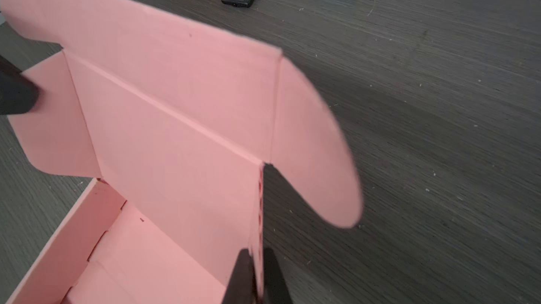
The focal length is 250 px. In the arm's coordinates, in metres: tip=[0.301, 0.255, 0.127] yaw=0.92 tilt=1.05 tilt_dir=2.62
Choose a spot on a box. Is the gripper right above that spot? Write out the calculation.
Box: at (166, 123)
Going straight down, the gripper lands at: (286, 275)
Offset right in the image ≈ -0.034 m
Offset up in the image ≈ 0.048 m
Image right, in the arm's axes = (cos(yaw), sin(yaw)) = (cos(0.92), sin(0.92)) = (0.606, 0.796)
Image up, in the arm's axes = (-sin(yaw), cos(yaw)) = (-0.796, 0.606)
Move = offset right · image right + offset up · image up = -0.034 · (0.606, 0.796) + 0.048 · (-0.796, 0.606) = (-0.059, 0.002) m
New position = tip + move = (0.301, 0.255) + (-0.059, 0.002) = (0.242, 0.257) m
Length of the move = √((-0.059)² + 0.002²) = 0.059 m
Lined up (within 0.02 m)? 0.059 ≥ 0.02, so no
